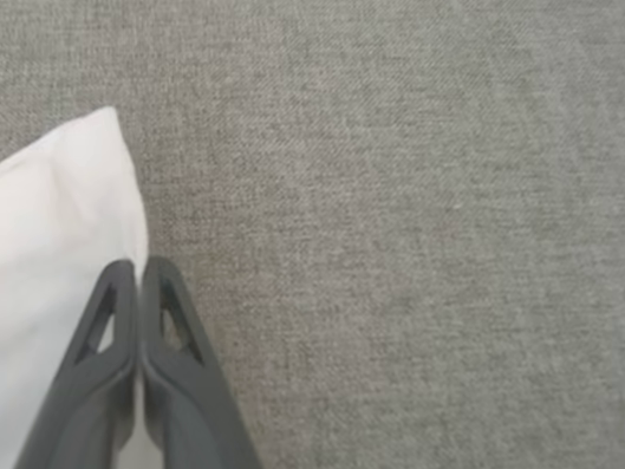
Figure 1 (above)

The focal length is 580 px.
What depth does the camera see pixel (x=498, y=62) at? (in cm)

14.4 centimeters.

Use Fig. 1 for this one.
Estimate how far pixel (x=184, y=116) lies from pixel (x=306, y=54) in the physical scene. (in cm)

3.1 centimeters.

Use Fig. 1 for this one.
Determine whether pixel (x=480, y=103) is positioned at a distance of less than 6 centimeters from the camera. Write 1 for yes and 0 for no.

0

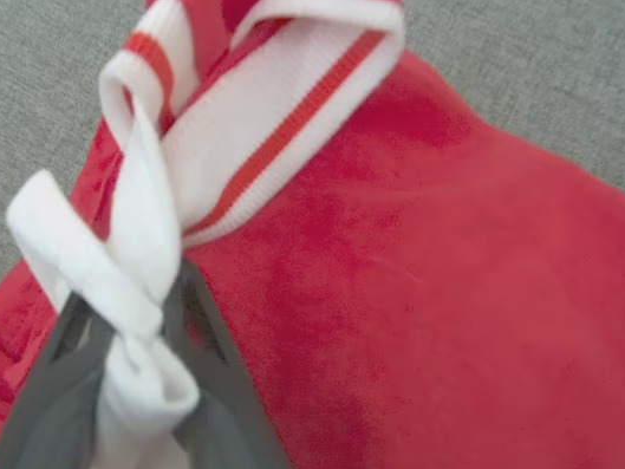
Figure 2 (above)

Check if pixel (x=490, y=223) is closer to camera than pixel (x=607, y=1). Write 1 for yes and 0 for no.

1

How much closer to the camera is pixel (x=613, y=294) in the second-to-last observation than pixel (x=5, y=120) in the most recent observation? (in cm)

2.7 centimeters.

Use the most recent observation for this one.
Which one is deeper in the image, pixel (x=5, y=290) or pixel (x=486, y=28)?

Pixel (x=486, y=28).

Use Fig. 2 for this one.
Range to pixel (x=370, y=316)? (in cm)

13.8 centimeters.

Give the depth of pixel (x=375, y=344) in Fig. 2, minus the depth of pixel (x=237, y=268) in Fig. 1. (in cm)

2.6 centimeters.

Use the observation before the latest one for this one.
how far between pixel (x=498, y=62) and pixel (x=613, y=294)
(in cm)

5.5 centimeters.

